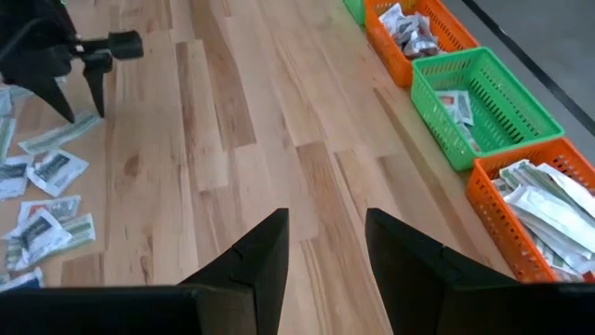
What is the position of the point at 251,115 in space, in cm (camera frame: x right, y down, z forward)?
(-6.9, -6.9, 40.4)

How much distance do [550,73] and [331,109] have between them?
190.7cm

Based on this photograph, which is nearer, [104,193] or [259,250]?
[259,250]

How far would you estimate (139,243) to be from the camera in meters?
0.312

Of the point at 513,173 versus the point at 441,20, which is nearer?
the point at 513,173

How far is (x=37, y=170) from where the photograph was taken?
1.152 feet

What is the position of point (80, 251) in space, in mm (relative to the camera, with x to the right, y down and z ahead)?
(-229, 87, 306)

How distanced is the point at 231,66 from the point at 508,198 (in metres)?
0.395

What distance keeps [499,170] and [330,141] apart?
194mm

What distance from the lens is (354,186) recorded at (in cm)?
35.1

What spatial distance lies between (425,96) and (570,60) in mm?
2033

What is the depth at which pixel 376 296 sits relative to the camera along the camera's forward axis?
0.948 feet

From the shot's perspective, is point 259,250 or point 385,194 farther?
point 385,194

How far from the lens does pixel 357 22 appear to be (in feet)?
1.669

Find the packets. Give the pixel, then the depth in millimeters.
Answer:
(46, 177), 347 millimeters

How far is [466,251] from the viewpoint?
12.29 inches

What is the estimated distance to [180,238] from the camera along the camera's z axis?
0.316 metres

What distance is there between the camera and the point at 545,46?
1.808 metres
